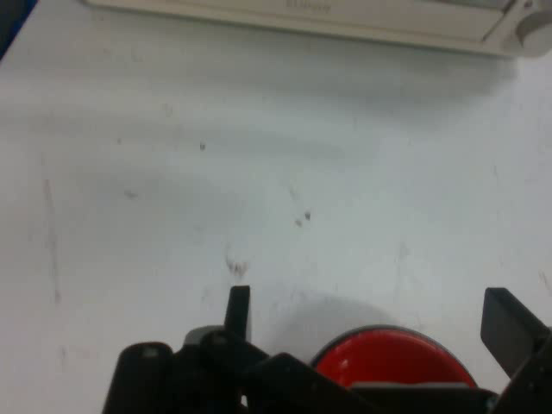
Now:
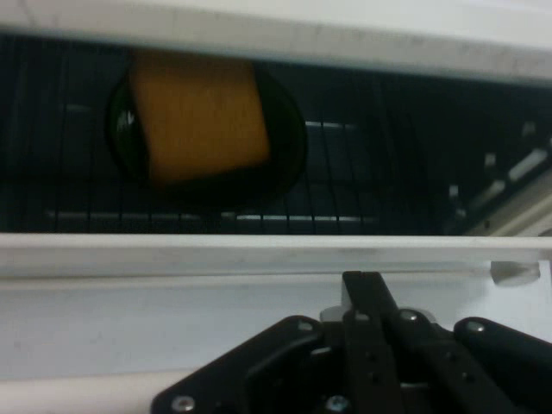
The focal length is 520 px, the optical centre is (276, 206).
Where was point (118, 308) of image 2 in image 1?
[204, 43]
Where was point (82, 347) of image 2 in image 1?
[177, 64]
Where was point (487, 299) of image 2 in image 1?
[507, 78]
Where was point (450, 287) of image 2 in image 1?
[475, 66]
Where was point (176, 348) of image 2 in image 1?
[247, 75]
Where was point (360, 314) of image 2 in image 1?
on the gripper
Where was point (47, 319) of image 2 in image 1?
[152, 43]
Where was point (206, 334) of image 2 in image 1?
[270, 70]
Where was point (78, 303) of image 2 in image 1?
[174, 36]
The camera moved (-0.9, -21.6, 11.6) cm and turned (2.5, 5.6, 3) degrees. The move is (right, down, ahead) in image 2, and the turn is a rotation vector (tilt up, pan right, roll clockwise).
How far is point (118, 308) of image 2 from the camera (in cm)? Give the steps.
Match in image 1: (204, 43)
Lens distortion: small
With the camera's turn undone = (204, 43) rotated by (-2.5, -5.6, -3) degrees = (145, 70)
Disparity in y = 70 - 308 = -238 px
Pixels from centre = 70 - 206 = -136 px
Depth = (focal length · move down - pixels from centre · move ahead) / disparity = (520 · (-21.6) - (-136) · 11.6) / (-238) = (-11232 - (-1577.6)) / (-238) = -9654.4 / (-238) = 40.6 cm
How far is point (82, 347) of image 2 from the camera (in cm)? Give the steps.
Match in image 1: (177, 64)
Lens distortion: small
With the camera's turn undone = (177, 64) rotated by (-2.5, -5.6, -3) degrees = (118, 92)
Disparity in y = 92 - 347 = -255 px
Pixels from centre = 92 - 206 = -114 px
Depth = (focal length · move down - pixels from centre · move ahead) / disparity = (520 · (-21.6) - (-114) · 11.6) / (-255) = (-11232 - (-1322.4)) / (-255) = -9909.6 / (-255) = 38.9 cm
